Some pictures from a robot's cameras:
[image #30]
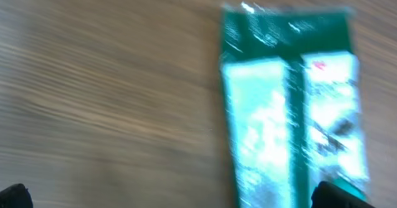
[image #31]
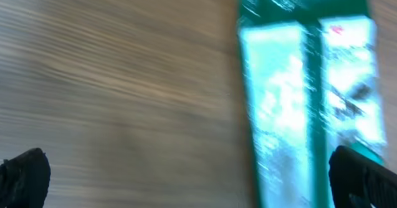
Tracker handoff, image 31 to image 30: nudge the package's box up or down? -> down
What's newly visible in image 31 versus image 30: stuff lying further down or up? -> down
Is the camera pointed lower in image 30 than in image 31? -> no
